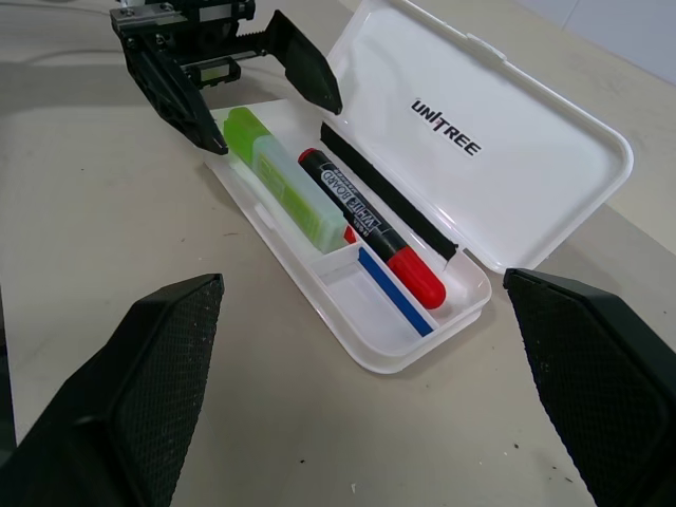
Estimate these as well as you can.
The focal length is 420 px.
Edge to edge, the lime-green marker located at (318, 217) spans 2.5 centimetres.
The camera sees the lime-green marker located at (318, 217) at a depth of 23.6 centimetres.
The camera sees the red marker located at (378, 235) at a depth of 24.5 centimetres.
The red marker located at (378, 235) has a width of 1.7 centimetres.
